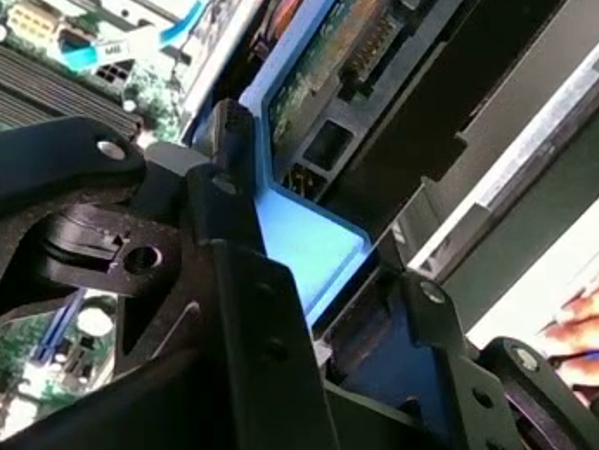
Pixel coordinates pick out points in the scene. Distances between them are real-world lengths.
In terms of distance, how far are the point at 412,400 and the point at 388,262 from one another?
4.2 cm

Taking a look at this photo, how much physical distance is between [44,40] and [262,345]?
26.0 centimetres

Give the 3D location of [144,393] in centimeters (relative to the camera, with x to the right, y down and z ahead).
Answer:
(-1.7, 1.9, 7.6)

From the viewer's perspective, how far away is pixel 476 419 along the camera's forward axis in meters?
0.094

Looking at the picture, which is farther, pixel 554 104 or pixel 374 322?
pixel 554 104

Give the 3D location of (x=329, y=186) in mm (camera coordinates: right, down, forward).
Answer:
(6, -8, 144)

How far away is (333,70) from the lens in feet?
0.454

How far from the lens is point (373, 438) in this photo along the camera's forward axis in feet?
0.291

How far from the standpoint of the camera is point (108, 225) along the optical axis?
10.4 centimetres

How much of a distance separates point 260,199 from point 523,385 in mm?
58

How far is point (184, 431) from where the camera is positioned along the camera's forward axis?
7.4 cm

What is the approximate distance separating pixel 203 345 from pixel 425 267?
12.7 cm

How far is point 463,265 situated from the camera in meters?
0.196

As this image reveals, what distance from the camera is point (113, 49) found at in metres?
0.260

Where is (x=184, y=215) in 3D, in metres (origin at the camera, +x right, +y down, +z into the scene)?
(-0.019, -0.002, 0.109)

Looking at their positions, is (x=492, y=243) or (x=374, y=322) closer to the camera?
(x=374, y=322)

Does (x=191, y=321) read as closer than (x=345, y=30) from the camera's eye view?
Yes

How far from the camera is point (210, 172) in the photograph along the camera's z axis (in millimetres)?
118

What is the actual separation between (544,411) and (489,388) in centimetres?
1.9

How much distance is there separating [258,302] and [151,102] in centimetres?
25.3

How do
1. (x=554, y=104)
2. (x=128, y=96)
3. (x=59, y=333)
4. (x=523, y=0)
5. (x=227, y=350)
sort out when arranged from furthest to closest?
(x=59, y=333), (x=128, y=96), (x=554, y=104), (x=523, y=0), (x=227, y=350)

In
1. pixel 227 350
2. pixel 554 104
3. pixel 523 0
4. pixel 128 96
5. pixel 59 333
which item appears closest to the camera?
pixel 227 350

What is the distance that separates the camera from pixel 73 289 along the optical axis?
10.6 cm
